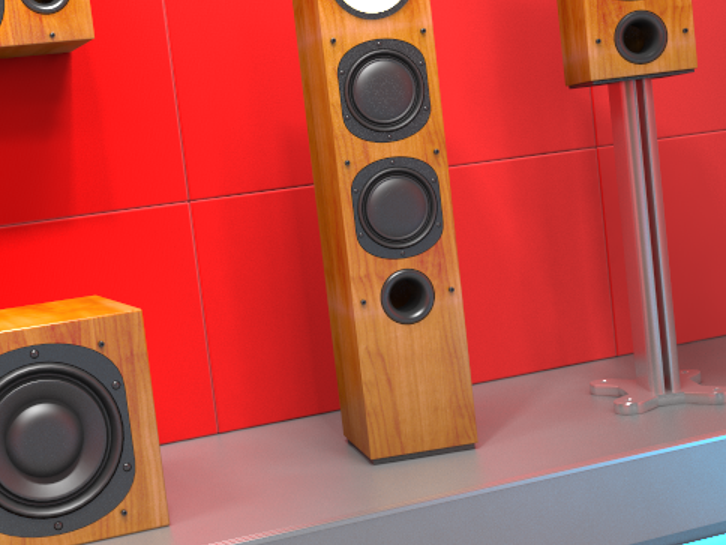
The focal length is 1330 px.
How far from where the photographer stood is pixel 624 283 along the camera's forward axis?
3.21 m

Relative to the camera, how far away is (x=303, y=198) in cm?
288

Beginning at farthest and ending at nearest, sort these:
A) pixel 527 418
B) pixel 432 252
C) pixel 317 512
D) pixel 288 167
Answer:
1. pixel 288 167
2. pixel 527 418
3. pixel 432 252
4. pixel 317 512

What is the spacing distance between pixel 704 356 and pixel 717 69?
71 centimetres

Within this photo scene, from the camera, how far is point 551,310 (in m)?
3.13

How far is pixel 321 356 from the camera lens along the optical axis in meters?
2.91

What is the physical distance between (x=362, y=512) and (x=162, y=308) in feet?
2.73

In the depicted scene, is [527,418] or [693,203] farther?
[693,203]

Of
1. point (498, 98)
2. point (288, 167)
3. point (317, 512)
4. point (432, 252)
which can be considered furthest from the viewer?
point (498, 98)

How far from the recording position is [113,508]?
6.95ft

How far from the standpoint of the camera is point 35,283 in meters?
2.66

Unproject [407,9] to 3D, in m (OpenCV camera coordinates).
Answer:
(0.08, -0.46, 2.37)

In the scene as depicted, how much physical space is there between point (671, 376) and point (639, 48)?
0.68 metres

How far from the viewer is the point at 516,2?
10.0 ft

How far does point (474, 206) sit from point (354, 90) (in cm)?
76

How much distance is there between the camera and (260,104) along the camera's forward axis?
9.28ft

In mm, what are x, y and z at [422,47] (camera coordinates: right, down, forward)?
(104, -400, 2376)

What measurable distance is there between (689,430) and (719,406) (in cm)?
19

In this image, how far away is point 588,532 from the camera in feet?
7.44

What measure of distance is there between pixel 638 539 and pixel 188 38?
1.34 m

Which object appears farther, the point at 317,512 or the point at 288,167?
the point at 288,167

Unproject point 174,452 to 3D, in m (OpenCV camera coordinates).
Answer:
(-0.38, 0.37, 2.70)

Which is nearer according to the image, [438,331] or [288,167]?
[438,331]
